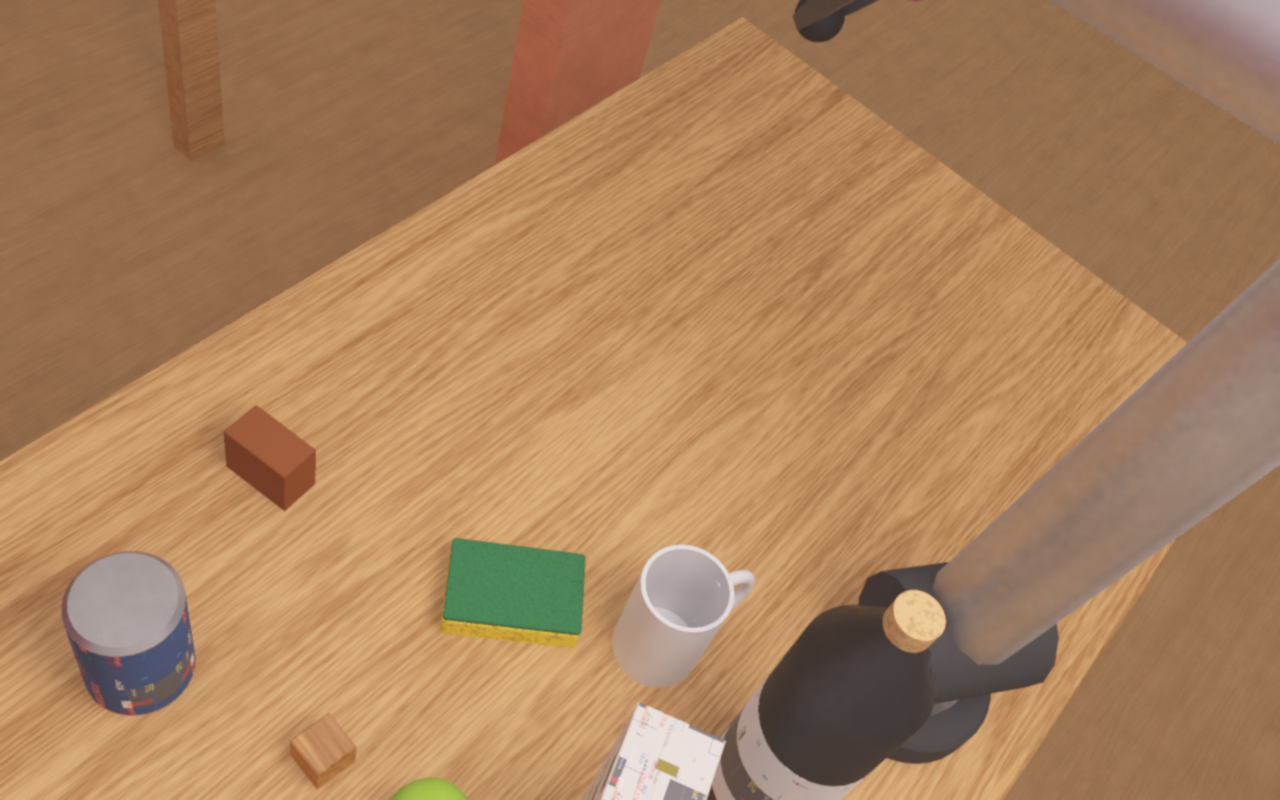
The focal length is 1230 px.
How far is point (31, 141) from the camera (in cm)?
222.0
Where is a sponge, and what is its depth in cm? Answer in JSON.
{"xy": [513, 593], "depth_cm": 93.9}
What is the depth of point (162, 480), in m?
0.96
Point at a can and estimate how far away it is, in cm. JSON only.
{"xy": [130, 632], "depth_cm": 77.7}
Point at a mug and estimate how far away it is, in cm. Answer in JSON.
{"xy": [682, 601], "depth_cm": 97.2}
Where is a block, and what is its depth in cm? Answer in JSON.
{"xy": [323, 751], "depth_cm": 83.9}
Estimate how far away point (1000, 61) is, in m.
3.04
